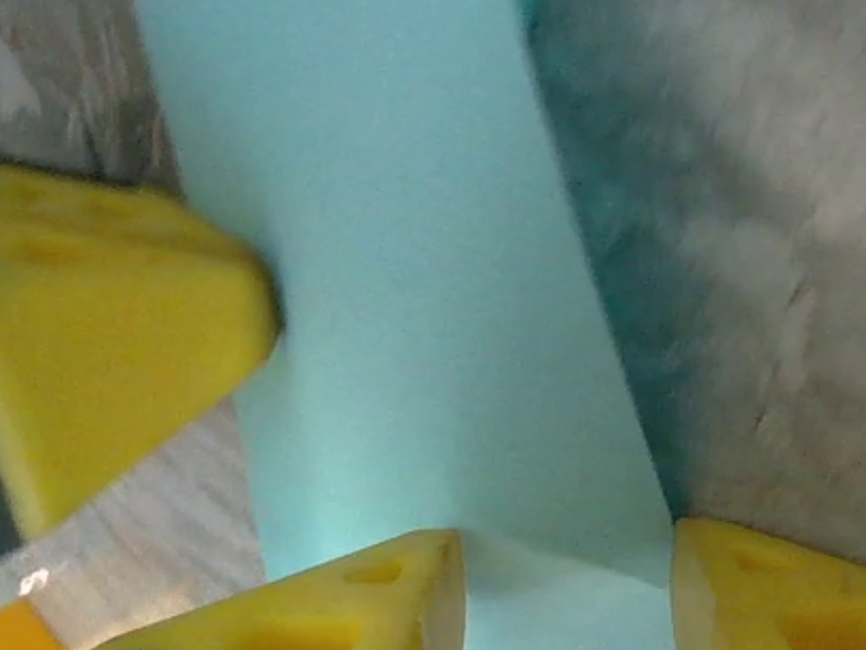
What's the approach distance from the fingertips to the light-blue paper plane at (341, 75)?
It's 33 mm.

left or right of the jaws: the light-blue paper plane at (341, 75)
That's left.

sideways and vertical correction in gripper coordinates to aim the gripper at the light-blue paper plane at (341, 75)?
Move the gripper 28 mm to the left and 48 mm up.

